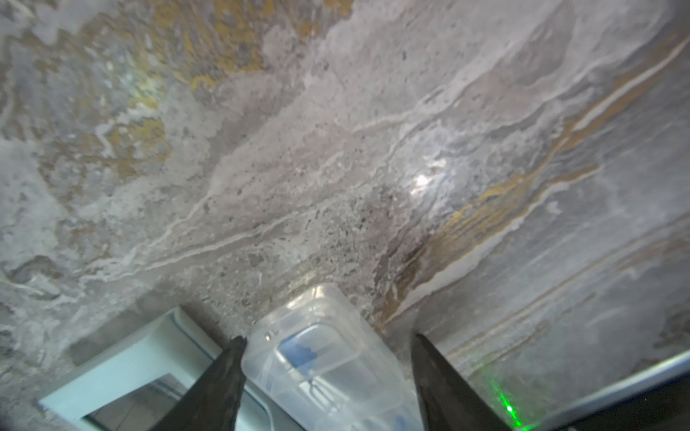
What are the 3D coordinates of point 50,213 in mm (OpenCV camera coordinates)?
(-99, 1, 86)

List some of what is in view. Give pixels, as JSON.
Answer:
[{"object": "clear plastic case", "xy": [321, 366]}]

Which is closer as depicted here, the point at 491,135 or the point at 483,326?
the point at 491,135

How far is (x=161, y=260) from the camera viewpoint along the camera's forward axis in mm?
90

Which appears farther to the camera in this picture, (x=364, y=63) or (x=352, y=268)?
(x=352, y=268)

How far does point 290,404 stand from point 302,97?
10.6 centimetres

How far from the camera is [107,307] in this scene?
3.97 inches

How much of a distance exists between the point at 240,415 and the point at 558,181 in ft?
0.444

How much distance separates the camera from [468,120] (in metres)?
0.066

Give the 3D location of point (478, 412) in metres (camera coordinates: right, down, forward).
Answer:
(0.037, 0.046, 0.059)

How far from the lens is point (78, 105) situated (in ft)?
0.234

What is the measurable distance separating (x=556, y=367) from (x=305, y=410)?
10.2cm

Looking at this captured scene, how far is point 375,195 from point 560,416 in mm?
130

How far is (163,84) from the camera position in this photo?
0.223 feet

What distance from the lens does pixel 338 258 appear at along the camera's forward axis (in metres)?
0.084

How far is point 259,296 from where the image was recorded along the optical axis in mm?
93

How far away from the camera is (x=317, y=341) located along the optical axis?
84mm

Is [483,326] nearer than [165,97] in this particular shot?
No
